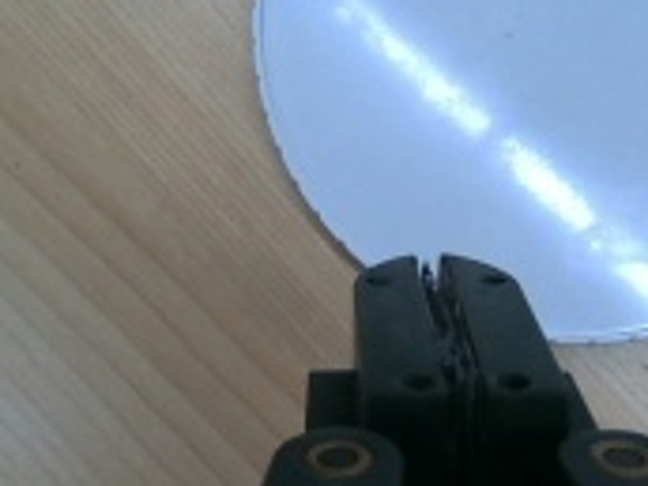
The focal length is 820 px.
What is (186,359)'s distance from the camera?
23.1 cm

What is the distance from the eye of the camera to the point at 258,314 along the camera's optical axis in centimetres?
22.9

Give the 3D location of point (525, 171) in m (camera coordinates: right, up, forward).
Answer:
(0.052, 0.018, 0.210)

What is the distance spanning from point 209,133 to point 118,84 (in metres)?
0.031

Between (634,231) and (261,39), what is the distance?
0.358 feet

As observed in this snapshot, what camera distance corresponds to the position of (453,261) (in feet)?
0.427

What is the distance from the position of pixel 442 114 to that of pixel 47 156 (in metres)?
0.114

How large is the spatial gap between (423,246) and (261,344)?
54mm

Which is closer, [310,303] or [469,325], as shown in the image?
[469,325]

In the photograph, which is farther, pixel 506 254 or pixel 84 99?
pixel 84 99

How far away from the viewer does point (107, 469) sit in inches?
9.14

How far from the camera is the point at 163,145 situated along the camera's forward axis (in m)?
0.237

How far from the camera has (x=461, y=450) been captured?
0.083 metres

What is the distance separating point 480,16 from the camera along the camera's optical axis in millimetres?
217

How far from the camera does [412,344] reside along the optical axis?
91mm

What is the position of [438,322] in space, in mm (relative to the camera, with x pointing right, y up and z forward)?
(15, -10, 106)

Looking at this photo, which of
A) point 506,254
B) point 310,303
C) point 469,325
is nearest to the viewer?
point 469,325

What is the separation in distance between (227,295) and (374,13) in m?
0.087

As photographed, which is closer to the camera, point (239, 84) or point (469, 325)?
point (469, 325)

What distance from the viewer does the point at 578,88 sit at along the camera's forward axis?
211 mm

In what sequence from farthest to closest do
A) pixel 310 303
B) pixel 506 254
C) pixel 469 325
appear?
pixel 310 303 → pixel 506 254 → pixel 469 325

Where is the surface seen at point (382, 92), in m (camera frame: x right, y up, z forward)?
(0.016, 0.039, 0.217)
